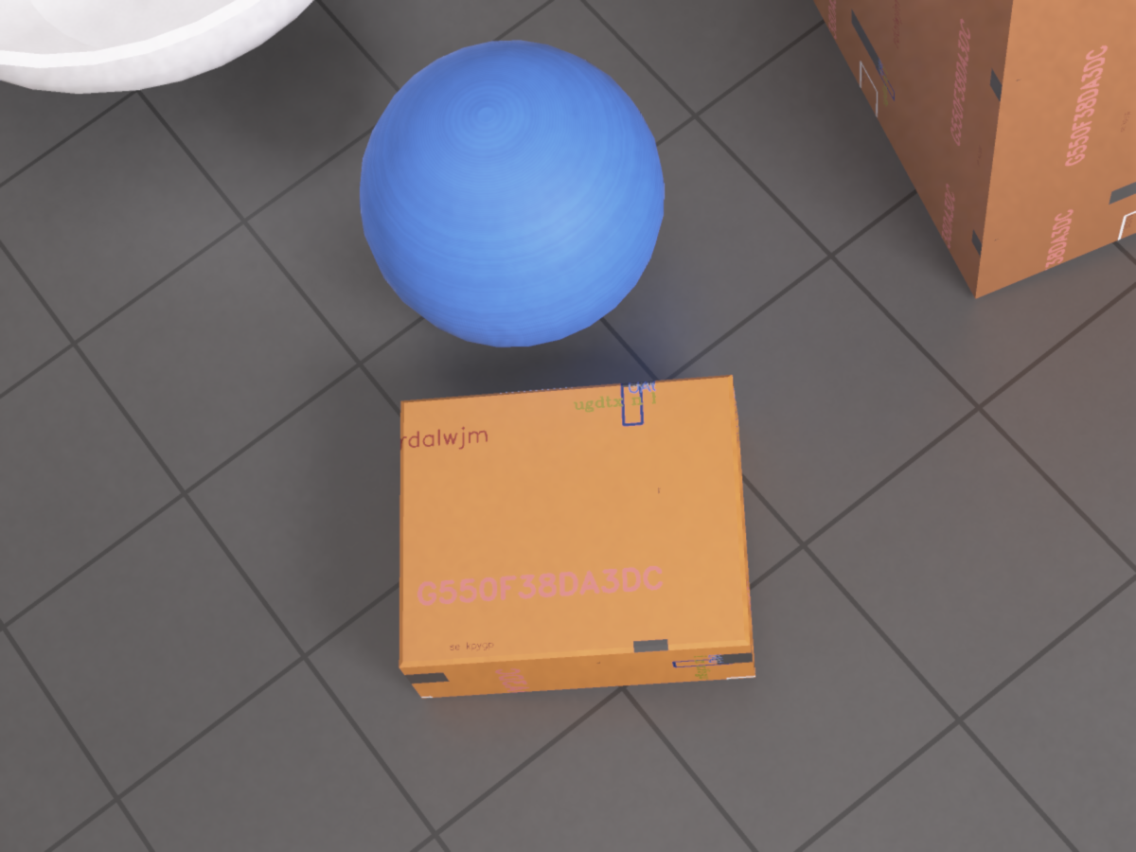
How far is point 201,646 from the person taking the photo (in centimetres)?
37.5

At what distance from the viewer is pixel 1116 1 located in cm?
30.3

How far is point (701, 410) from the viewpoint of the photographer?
357 millimetres

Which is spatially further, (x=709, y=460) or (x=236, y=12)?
(x=236, y=12)

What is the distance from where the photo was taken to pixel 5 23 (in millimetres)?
426

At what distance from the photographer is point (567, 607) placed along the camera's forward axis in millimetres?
346

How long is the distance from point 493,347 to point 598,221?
5.1cm

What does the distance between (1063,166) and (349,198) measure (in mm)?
146

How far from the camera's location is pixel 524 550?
35.1cm

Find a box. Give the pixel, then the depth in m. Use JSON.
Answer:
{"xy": [573, 539], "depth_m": 0.350}

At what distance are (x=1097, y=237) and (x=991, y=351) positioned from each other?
0.097 feet

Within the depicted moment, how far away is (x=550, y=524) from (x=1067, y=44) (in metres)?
0.12

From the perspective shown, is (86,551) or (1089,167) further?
(86,551)

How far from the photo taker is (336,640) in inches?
14.66

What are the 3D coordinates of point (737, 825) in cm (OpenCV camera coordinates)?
(3.0, 7.0, 34.9)

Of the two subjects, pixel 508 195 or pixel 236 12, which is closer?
pixel 508 195

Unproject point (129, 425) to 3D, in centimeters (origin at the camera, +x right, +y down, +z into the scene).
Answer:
(-8.7, 0.0, 39.6)

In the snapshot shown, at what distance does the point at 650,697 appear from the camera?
0.36 metres
